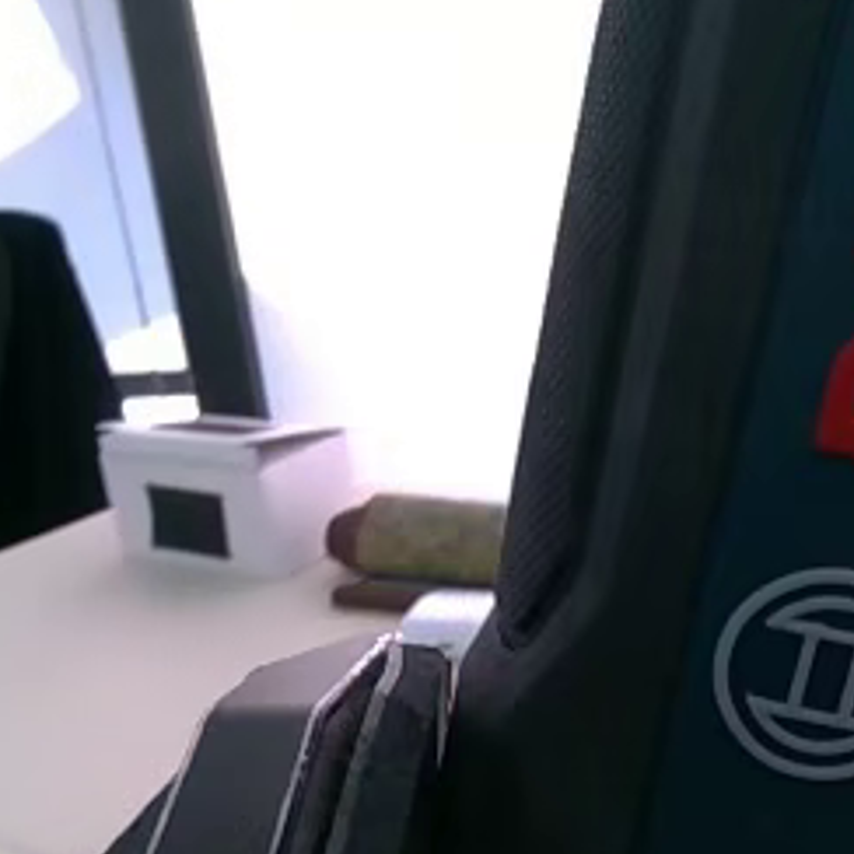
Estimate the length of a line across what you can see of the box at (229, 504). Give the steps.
Physical size: about 8.3 cm
Edge pixels: (229, 418), (229, 568)
Size in the image = 568 - 418 = 150 px
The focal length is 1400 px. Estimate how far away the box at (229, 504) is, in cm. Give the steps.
Distance from the camera = focal length * physical size / size in the image = 1400 * 8.3 / 150 = 77.5 cm
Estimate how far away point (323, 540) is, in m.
0.785
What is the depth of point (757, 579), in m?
0.068
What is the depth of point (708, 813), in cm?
7.3
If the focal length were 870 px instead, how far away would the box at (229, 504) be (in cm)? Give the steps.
Distance from the camera = focal length * physical size / size in the image = 870 * 8.3 / 150 = 48.1 cm
